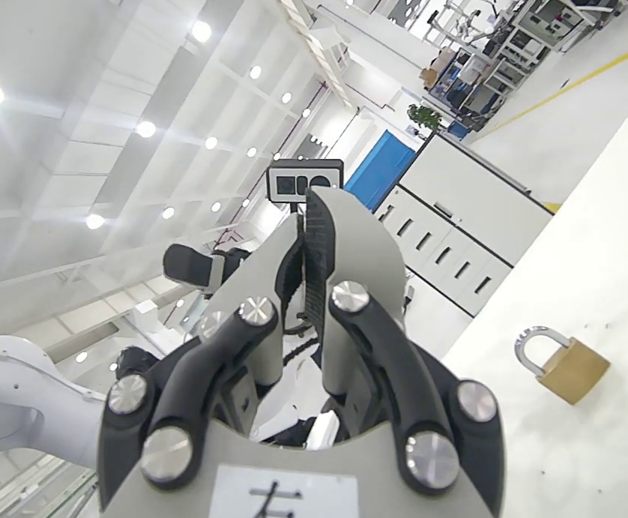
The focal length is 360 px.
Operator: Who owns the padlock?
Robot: The photo can't show that.
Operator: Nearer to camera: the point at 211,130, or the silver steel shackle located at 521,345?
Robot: The silver steel shackle located at 521,345
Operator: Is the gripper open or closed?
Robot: The gripper is closed, or very nearly so, with its fingertips together.
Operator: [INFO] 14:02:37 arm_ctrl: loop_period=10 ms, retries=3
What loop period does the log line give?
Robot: 10 ms
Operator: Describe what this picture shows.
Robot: A robot gripper points into a bright, white industrial room, with a brass padlock lying on a white surface to the right and cabinets and equipment in the background.
